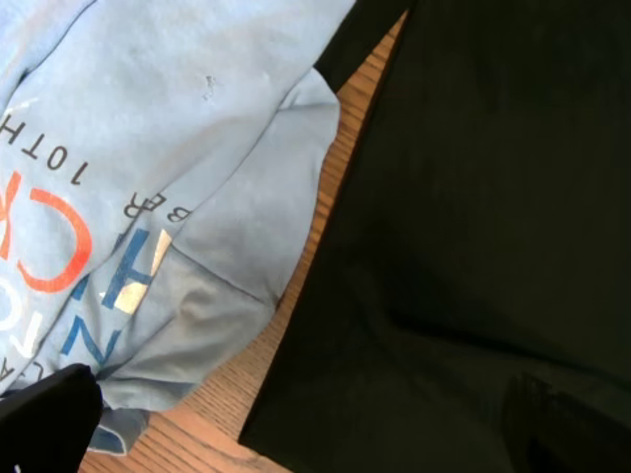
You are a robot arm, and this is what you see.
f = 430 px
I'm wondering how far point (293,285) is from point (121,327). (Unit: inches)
About 4.3 inches, straight-line.
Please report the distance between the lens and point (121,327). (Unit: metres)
0.257 metres, roughly.
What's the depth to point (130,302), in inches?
The camera is 10.0 inches from point (130,302).
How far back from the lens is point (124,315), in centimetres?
The depth is 25.5 centimetres.
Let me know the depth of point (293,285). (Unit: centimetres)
The depth is 25.6 centimetres.
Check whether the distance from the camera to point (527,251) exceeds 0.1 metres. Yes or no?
Yes.
